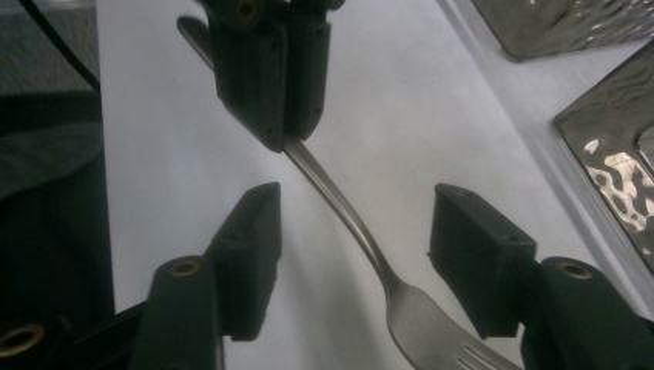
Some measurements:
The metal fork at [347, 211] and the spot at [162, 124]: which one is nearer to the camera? The metal fork at [347, 211]
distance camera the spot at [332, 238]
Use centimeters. 15.5 cm
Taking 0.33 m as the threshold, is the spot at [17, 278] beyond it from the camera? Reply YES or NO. NO
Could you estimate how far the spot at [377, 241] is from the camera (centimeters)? 15.8 cm
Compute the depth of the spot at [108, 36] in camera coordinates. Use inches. 7.1 in
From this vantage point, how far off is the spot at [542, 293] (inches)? 2.5 in
